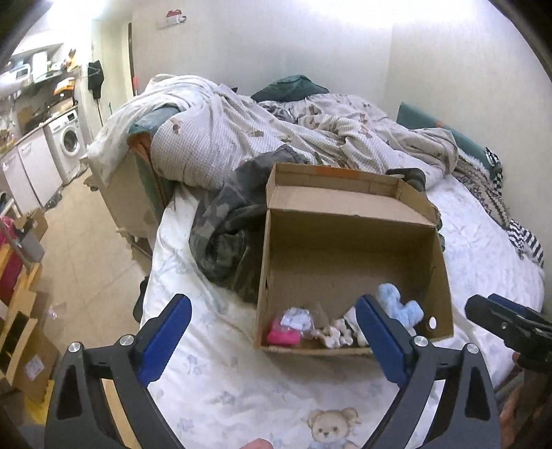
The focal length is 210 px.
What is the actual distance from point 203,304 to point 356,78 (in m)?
1.90

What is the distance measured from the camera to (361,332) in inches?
11.05

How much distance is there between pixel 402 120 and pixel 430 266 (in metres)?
1.49

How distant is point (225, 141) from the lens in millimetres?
510

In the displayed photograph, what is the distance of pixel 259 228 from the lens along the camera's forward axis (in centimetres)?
39.7

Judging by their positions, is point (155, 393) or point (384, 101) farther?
point (384, 101)

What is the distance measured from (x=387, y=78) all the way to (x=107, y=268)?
8.243ft

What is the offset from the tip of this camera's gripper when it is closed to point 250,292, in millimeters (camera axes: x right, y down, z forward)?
(-37, 57, 203)

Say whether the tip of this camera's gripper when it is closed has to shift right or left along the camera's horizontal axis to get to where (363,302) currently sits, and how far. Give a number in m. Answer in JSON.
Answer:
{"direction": "right", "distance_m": 0.049}

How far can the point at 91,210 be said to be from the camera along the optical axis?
1240 millimetres

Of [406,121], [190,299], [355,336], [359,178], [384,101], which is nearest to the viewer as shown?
[355,336]

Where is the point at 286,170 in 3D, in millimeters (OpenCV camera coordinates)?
(28, -138, 441)

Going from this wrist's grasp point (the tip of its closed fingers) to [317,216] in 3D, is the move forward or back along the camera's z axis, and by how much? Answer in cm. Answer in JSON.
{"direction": "forward", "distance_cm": 16.2}

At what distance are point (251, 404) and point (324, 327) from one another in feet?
0.51

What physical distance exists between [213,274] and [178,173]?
0.942 ft

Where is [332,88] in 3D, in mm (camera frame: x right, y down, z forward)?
(476, -1179, 1369)

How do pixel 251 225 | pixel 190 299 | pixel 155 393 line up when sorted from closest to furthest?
pixel 155 393, pixel 190 299, pixel 251 225

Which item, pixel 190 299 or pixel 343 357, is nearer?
pixel 343 357

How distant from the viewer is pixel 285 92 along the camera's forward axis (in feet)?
3.93

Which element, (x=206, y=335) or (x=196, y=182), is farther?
(x=196, y=182)

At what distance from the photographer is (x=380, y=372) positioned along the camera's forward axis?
24.8 centimetres

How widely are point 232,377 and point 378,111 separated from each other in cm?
160.3

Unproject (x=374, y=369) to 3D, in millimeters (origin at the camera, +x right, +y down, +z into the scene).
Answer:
(156, 207, 252)

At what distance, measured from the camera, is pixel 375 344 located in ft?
0.27

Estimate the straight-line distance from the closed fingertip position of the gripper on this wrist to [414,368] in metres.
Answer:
0.09

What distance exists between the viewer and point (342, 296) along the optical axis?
0.33 m

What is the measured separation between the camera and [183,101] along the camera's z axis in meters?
0.62
